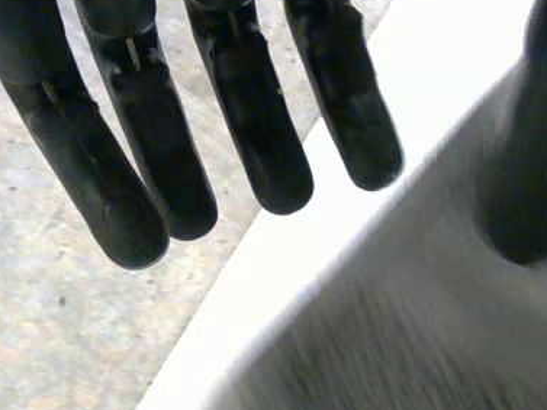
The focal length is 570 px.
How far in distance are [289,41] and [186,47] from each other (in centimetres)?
10.9

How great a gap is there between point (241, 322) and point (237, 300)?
1.44 inches

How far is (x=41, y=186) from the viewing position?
0.47 m

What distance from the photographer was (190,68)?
54.4cm

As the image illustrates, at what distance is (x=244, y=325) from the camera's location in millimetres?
398

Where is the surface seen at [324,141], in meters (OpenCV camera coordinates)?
(0.047, -0.058, 0.534)

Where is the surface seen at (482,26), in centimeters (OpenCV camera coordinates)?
(14.6, -12.4, 40.5)

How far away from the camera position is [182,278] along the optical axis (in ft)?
1.66

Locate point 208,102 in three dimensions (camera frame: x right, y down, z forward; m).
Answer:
(-0.060, -0.095, 0.545)

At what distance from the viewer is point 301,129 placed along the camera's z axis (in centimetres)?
58.4

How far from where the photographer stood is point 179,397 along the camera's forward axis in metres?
0.41

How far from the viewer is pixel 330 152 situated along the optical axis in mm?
502

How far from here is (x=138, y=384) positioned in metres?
0.47

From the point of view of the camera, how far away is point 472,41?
405 millimetres

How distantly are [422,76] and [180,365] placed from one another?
0.29 meters
